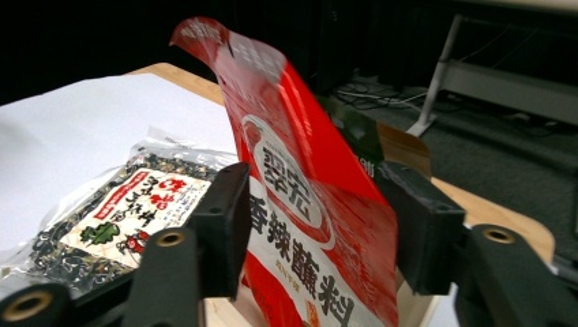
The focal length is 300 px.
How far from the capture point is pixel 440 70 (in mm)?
1443

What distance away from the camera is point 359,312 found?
0.125 metres

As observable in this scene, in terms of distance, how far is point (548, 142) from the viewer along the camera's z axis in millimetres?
1609

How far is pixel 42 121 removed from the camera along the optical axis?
0.474m

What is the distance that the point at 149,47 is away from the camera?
4.349 ft

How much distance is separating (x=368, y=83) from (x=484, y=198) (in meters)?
1.142

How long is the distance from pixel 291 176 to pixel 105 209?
0.278 meters

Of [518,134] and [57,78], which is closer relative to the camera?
[57,78]

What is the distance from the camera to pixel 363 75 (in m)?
2.215

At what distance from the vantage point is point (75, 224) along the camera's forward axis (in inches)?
11.72

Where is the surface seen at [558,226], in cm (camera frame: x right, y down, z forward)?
(107.7, 25.3, 117.6)

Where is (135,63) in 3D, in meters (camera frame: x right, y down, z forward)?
(-0.685, -0.450, 1.320)

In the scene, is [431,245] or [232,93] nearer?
[431,245]

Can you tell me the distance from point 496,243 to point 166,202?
315 millimetres

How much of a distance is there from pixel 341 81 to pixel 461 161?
0.938 m

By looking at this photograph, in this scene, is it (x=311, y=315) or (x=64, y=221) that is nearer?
(x=311, y=315)

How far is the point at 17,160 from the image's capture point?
0.401 metres

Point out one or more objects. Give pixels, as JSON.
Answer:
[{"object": "pouch", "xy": [307, 198]}]
